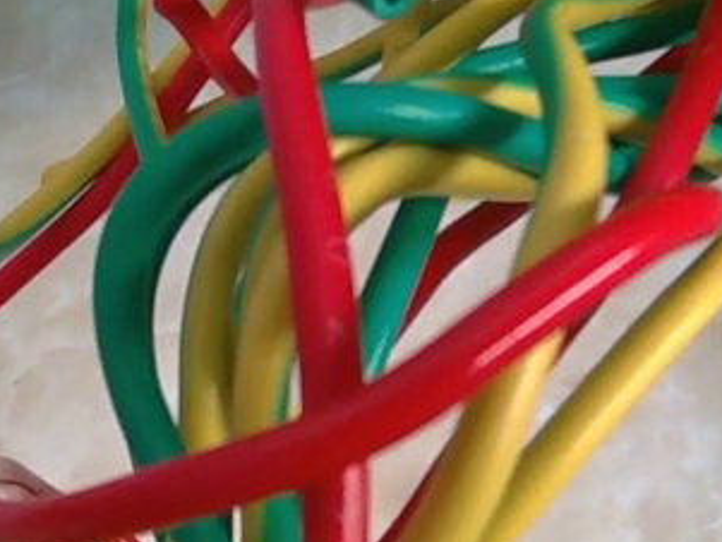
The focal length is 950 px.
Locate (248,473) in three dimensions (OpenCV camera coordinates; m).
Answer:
(-0.006, 0.011, 0.051)

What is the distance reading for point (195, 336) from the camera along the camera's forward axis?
6.7 centimetres

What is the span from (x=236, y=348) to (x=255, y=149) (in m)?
0.014

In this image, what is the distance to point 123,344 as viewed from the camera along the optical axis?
0.216ft

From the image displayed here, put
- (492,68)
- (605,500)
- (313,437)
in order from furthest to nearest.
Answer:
1. (605,500)
2. (492,68)
3. (313,437)

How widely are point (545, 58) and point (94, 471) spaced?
0.221m

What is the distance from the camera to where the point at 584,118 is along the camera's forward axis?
64 mm

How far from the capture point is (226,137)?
0.066 metres

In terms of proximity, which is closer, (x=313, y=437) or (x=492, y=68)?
(x=313, y=437)

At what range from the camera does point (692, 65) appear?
0.238 feet

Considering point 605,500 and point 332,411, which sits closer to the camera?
point 332,411

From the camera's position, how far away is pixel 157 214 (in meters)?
0.067

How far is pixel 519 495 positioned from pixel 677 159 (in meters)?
0.025

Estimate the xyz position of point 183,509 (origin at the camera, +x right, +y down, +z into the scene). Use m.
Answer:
(-0.010, 0.013, 0.051)

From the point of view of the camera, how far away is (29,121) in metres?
0.303

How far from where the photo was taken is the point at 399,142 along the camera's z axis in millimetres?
68

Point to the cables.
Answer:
[317, 303]

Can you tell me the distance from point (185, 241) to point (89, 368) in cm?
5.8
